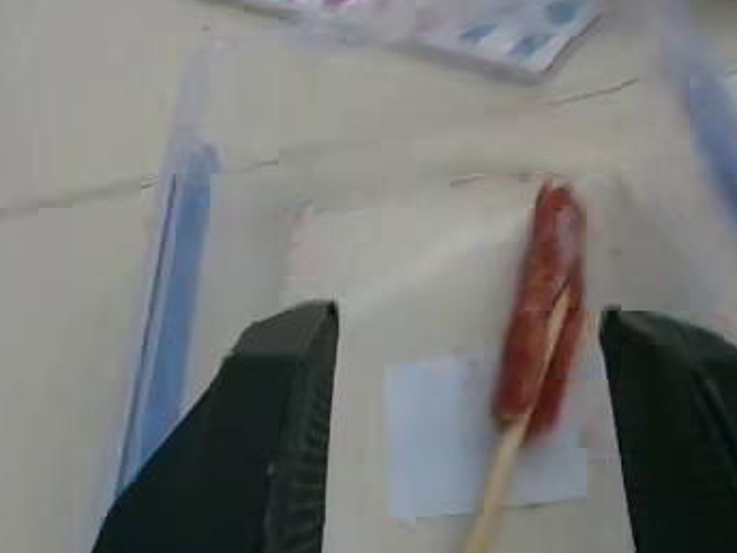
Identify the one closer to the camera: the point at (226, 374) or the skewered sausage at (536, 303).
point at (226, 374)

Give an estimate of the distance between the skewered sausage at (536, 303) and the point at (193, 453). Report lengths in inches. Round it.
7

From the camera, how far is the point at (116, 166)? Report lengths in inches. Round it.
13

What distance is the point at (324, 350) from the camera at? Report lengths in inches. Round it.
4

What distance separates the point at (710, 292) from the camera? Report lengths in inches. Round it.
9

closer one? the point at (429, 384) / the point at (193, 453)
point at (193, 453)

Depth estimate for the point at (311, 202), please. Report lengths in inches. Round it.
12

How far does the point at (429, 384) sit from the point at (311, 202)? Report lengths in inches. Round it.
4

